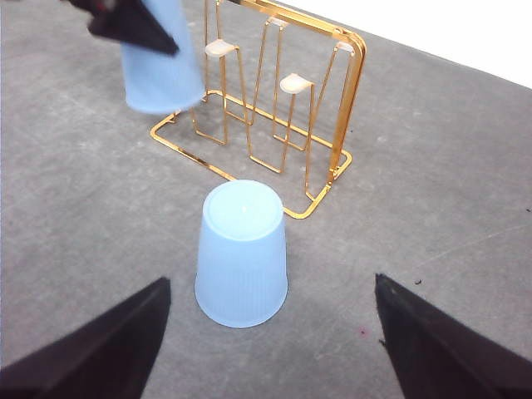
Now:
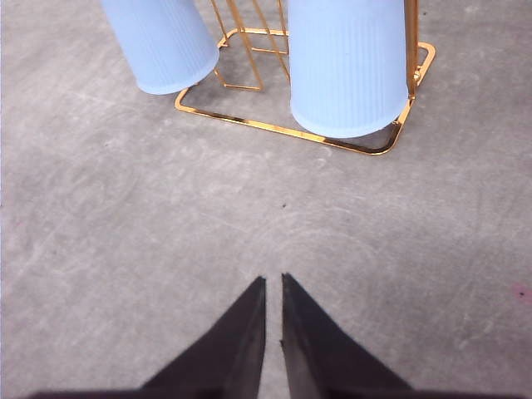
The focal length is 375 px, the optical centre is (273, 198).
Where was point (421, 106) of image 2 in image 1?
[333, 194]
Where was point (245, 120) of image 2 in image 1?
[207, 164]
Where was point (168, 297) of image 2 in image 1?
[110, 283]
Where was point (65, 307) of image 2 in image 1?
[12, 271]
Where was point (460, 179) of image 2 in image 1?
[345, 250]
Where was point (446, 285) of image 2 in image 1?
[318, 317]
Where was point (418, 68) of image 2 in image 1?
[337, 168]
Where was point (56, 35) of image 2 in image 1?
[50, 32]
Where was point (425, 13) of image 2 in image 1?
[352, 131]
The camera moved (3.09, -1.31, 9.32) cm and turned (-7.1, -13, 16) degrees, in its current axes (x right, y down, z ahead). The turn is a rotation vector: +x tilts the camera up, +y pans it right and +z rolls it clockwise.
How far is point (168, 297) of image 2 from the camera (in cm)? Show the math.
Match in image 1: (110, 283)
Lens distortion: small
With the camera's turn undone = (110, 283) rotated by (7.1, 13, -16) degrees = (226, 259)
Parallax in x = 226 - 168 = 58 px
Pixels from centre = 226 - 273 = -47 px
Depth = (focal length * move right - pixels from centre * move ahead) / parallax = (375 * 3.09 - (-47) * 9.32) / 58 = (1158.75 - (-438.04)) / 58 = 1596.79 / 58 = 27.5 cm
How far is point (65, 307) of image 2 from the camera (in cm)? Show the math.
Match in image 1: (12, 271)
Lens distortion: small
With the camera's turn undone = (12, 271) rotated by (7.1, 13, -16) degrees = (145, 268)
Parallax in x = 145 - 65 = 80 px
Pixels from centre = 145 - 273 = -128 px
Depth = (focal length * move right - pixels from centre * move ahead) / parallax = (375 * 3.09 - (-128) * 9.32) / 80 = (1158.75 - (-1192.96)) / 80 = 2351.71 / 80 = 29.4 cm
